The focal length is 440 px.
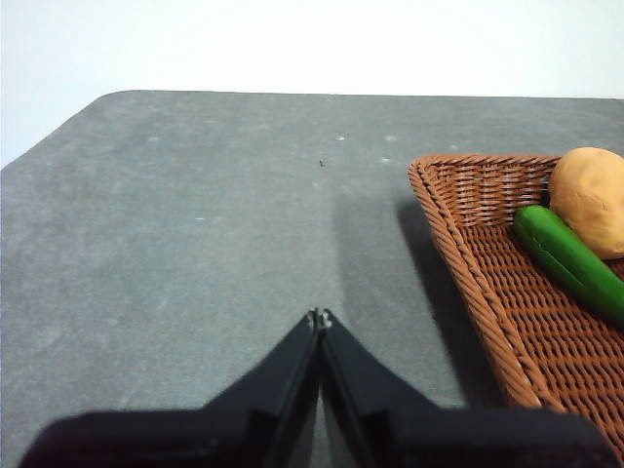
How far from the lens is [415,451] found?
5.1 cm

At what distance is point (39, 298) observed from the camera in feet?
1.016

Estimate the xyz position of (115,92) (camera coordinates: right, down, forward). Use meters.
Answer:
(-0.333, -0.233, 0.728)

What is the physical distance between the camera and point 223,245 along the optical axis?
36.9 cm

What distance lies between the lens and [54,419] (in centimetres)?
23.4

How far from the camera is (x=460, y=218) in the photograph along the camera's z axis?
385 millimetres

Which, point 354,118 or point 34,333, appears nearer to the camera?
point 34,333

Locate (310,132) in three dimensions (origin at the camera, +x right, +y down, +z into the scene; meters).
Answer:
(-0.012, -0.138, 0.593)

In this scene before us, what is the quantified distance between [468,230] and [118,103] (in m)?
0.556

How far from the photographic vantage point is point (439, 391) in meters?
0.255

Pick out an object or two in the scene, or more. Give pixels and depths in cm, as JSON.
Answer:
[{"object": "wicker basket", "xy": [458, 244], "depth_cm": 26.9}]

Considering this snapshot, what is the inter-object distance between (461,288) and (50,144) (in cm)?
51.3

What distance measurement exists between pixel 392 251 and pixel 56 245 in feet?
0.904

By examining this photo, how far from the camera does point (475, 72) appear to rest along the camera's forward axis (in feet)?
2.415

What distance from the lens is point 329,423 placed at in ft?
0.359

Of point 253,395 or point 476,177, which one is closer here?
point 253,395

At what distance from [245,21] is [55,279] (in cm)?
51.1

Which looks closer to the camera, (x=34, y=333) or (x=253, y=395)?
(x=253, y=395)
